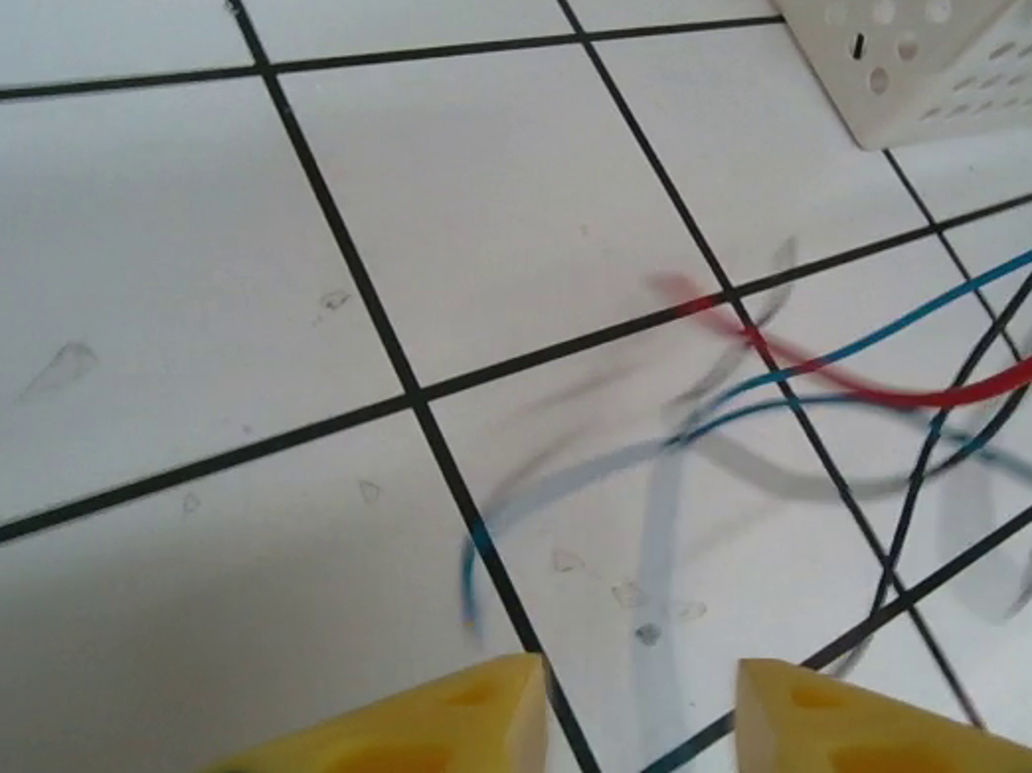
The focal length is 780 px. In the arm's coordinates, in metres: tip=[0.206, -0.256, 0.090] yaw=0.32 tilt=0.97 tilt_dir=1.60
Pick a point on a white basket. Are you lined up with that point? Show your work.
White basket: pixel (934, 34)
Where the gripper would land if lowered straight down: (485, 734)
Error right in the image ≈ 0.112 m
Error up in the image ≈ 0.201 m
Image right, in the arm's axes = (cos(yaw), sin(yaw)) = (cos(0.32), sin(0.32)) = (0.949, 0.315)
Image up, in the arm's axes = (-sin(yaw), cos(yaw)) = (-0.315, 0.949)
Move = error right · image right + error up · image up = 0.112 · (0.949, 0.315) + 0.201 · (-0.315, 0.949) = (0.043, 0.226) m
New position = tip + move = (0.206, -0.256) + (0.043, 0.226) = (0.249, -0.030) m
Distance to move = √(0.043² + 0.226²) = 0.230 m
Lined up (within 0.02 m)? 0.230 ≥ 0.02, so no
